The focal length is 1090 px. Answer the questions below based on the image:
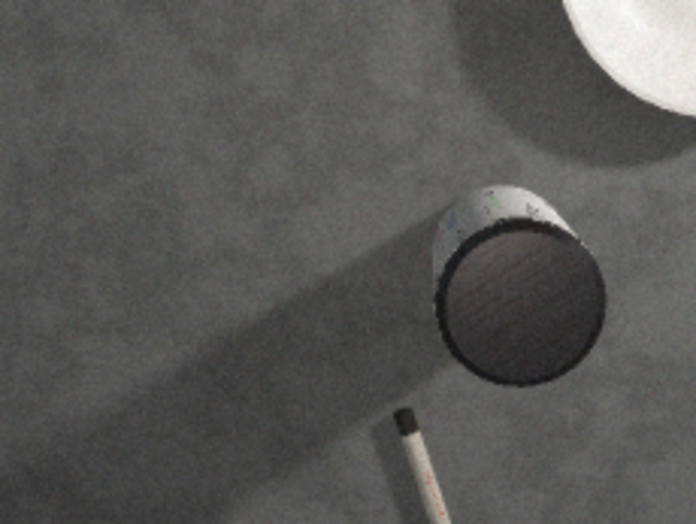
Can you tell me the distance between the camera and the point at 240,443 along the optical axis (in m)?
0.556

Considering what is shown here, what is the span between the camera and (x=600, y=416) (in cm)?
54.0

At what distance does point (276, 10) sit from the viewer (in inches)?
20.31

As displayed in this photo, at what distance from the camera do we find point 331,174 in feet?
1.732

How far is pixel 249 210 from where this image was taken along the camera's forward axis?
53.4 cm

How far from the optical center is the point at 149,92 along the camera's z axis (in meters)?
0.527

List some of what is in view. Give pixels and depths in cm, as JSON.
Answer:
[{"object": "can", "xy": [515, 289], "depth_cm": 40.8}, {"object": "pen", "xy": [437, 507], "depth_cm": 54.5}]

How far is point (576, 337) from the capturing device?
0.410 m
